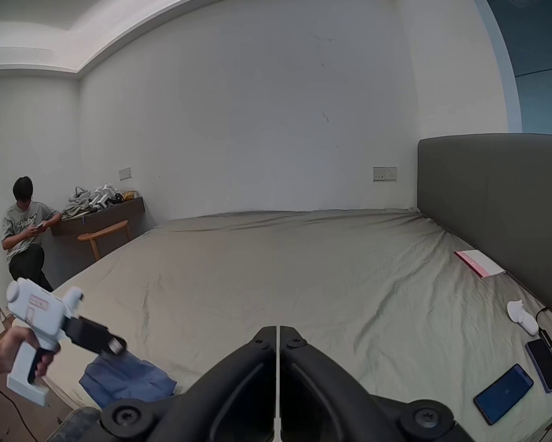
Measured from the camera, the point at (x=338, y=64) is 47 inches away.
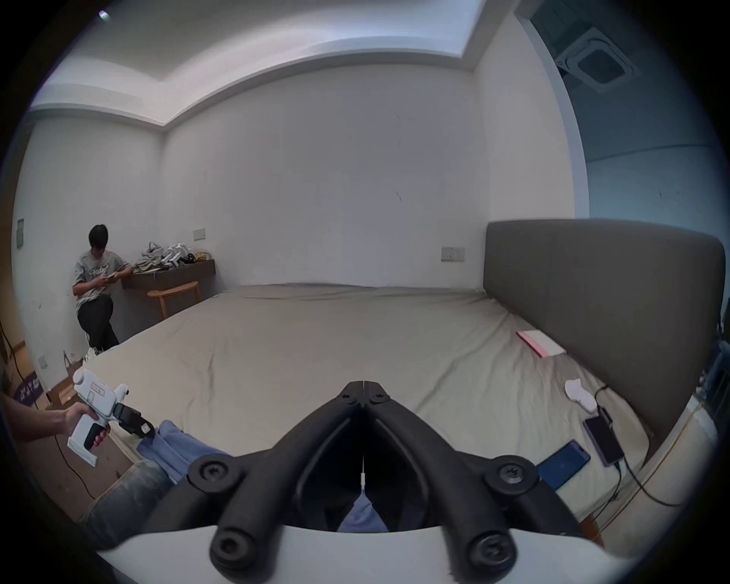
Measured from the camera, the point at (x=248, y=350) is 27 inches away.
